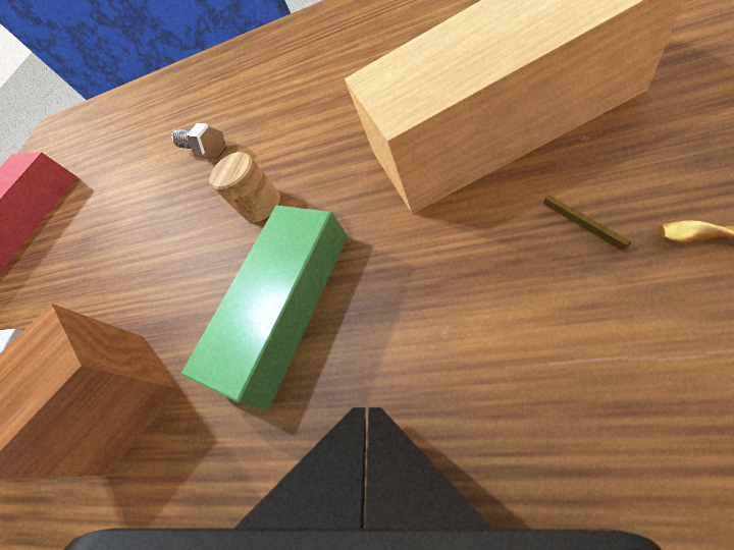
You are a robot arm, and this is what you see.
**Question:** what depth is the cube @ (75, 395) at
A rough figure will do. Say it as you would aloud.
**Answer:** eleven centimetres

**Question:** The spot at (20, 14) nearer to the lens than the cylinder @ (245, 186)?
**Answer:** no

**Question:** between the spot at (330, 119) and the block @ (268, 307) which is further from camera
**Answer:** the spot at (330, 119)

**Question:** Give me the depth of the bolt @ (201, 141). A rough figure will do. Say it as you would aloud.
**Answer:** twenty-one centimetres

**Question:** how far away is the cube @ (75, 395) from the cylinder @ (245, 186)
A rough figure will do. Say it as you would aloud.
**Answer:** ten centimetres

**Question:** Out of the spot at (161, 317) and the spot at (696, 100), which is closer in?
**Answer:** the spot at (696, 100)

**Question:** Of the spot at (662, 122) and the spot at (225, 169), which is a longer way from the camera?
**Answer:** the spot at (225, 169)

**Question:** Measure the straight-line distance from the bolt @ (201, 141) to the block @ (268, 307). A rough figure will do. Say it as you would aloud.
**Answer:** fourteen centimetres

